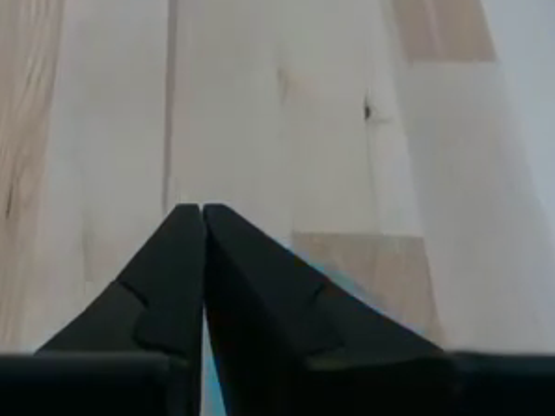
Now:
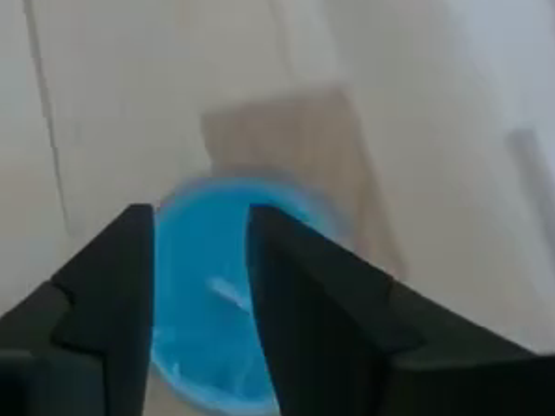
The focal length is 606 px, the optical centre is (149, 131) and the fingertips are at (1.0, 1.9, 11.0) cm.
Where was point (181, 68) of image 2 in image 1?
[282, 191]
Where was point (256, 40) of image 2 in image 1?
[350, 183]
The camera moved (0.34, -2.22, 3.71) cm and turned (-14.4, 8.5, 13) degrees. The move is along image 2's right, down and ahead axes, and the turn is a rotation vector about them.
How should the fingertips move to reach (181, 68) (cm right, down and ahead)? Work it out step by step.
Match in image 1: (282, 191)
Lens distortion: small
Without the rotation = (282, 191) rotated by (14.4, -8.5, -13) degrees = (184, 18)
Disparity in y = 18 - 68 = -50 px
Pixels from centre = 18 - 131 = -113 px
Depth = (focal length * move down - pixels from centre * move ahead) / disparity = (606 * (-2.22) - (-113) * 3.71) / (-50) = (-1345.32 - (-419.23)) / (-50) = -926.09 / (-50) = 18.5 cm
Right of the camera = (x - centre x) * depth / focal length = (181 - 149) * 18.5 / 606 = 1.0 cm
Down from the camera = (y - centre y) * depth / focal length = (68 - 131) * 18.5 / 606 = -1.9 cm
From the fingertips = (right, down, depth) - fingertips = (1.0, -1.9, 18.5) - (1.0, 1.9, 11.0) = (0.0, -3.8, 7.5) cm
Would closing now pinch that exact spot? no
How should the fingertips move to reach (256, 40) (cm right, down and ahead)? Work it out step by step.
Match in image 1: (350, 183)
Lens distortion: small
Without the rotation = (350, 183) rotated by (14.4, -8.5, -13) degrees = (246, -4)
Disparity in y = -4 - 40 = -44 px
Pixels from centre = -4 - 131 = -135 px
Depth = (focal length * move down - pixels from centre * move ahead) / disparity = (606 * (-2.22) - (-135) * 3.71) / (-44) = (-1345.32 - (-500.85)) / (-44) = -844.47 / (-44) = 19.2 cm
Right of the camera = (x - centre x) * depth / focal length = (256 - 149) * 19.2 / 606 = 3.4 cm
Down from the camera = (y - centre y) * depth / focal length = (40 - 131) * 19.2 / 606 = -2.9 cm
From the fingertips = (right, down, depth) - fingertips = (3.4, -2.9, 19.2) - (1.0, 1.9, 11.0) = (2.4, -4.8, 8.2) cm
Would closing now pinch that exact spot? no
